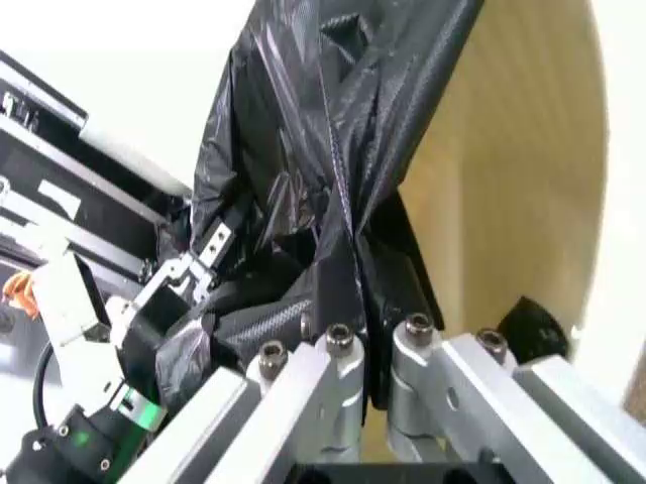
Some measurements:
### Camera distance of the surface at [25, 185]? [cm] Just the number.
95.2

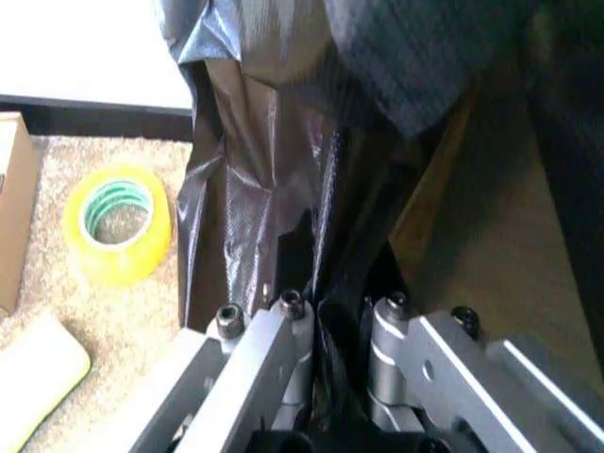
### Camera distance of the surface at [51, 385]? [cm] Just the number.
31.4

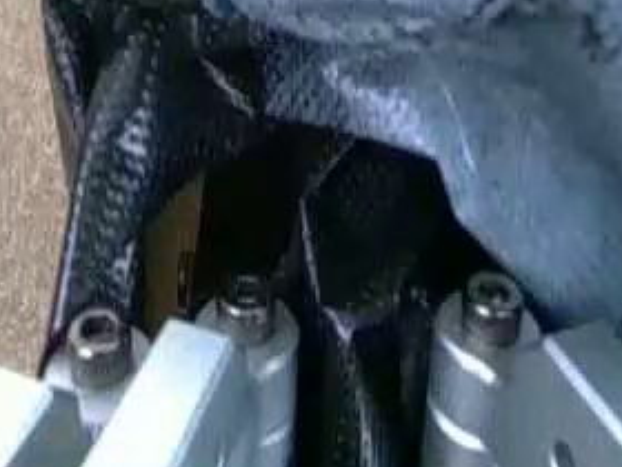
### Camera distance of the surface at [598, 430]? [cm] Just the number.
7.8

